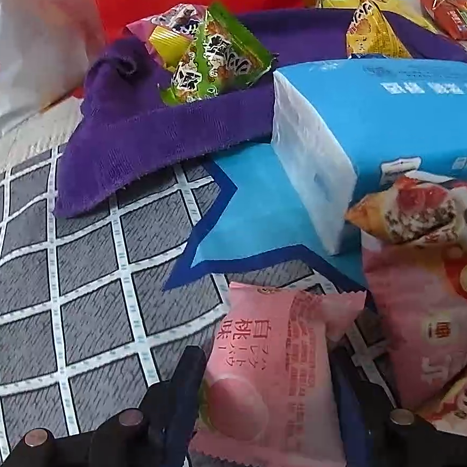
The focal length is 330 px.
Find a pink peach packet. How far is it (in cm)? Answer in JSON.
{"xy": [271, 381], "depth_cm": 9.6}
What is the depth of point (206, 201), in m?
0.17
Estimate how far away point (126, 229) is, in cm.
16.0
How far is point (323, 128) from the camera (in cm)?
11.5
